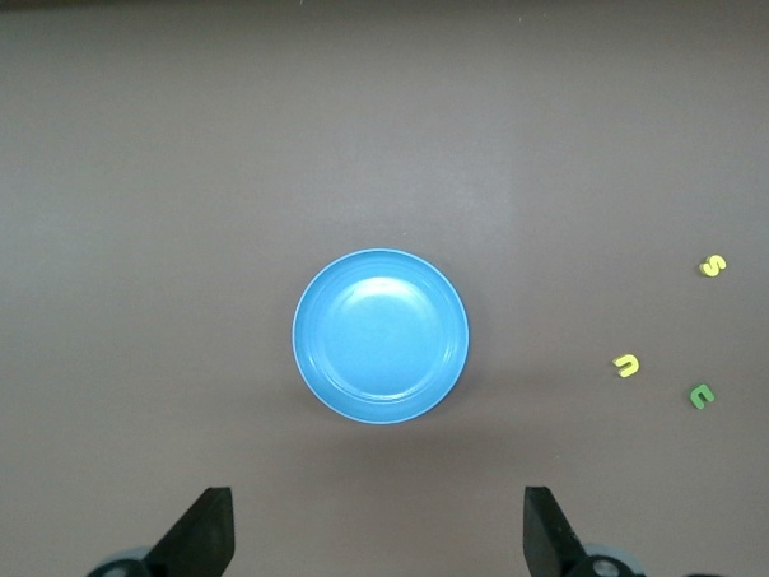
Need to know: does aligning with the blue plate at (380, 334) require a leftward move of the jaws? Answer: yes
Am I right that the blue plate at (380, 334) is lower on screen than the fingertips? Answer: No.
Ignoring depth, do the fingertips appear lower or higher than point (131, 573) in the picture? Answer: In the picture, the fingertips appear higher than point (131, 573).
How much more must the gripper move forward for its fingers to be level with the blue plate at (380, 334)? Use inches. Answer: Still 16.1 in.
